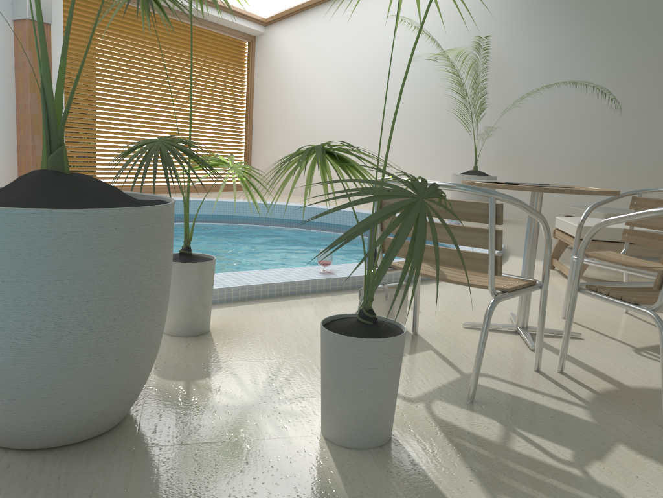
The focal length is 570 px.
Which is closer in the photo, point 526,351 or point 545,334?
point 526,351

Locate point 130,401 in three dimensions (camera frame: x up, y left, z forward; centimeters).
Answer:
(-43, 56, 161)

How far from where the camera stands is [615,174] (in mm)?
8264

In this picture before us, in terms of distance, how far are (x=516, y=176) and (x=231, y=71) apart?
226 inches

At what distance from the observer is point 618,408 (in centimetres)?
198

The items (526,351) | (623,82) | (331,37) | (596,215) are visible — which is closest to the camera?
(526,351)

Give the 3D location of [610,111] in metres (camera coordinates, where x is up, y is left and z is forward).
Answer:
(1.96, -3.99, 8.21)

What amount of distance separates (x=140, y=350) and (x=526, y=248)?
6.23 feet

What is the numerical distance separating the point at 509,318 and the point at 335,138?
7.90 metres

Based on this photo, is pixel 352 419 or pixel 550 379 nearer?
pixel 352 419

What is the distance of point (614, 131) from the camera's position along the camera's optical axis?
8.22 metres

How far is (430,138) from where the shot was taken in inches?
378

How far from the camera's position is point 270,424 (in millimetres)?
1713

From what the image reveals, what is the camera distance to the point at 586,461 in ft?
5.26

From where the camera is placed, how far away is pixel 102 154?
8.82 metres

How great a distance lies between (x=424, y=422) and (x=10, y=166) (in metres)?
7.06

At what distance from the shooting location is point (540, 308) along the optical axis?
2.24 meters

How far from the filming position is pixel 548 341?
2699 mm

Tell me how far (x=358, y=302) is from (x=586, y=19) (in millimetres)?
7099

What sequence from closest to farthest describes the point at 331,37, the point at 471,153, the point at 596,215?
the point at 596,215 → the point at 471,153 → the point at 331,37

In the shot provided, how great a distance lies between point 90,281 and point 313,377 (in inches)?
38.3

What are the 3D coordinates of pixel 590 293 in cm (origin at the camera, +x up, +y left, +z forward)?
(-17, -97, 216)
